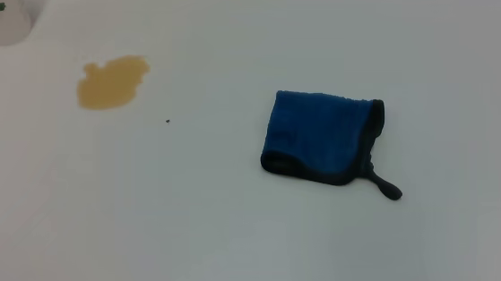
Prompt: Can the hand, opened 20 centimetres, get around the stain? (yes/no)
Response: yes

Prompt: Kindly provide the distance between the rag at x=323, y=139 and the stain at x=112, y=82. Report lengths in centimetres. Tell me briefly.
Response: Around 24.8 centimetres, point to point.

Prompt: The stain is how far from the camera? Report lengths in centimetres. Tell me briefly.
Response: Depth: 61.4 centimetres.

